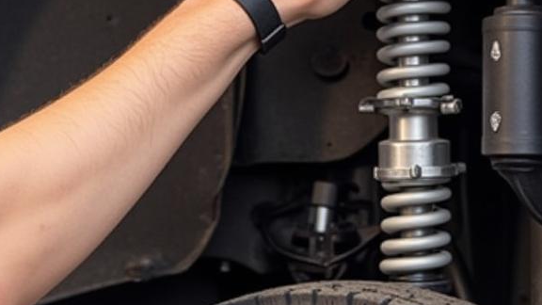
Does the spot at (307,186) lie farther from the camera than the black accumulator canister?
yes
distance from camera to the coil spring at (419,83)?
Approximately 2.10 metres.
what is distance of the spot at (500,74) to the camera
About 2.00 metres from the camera.
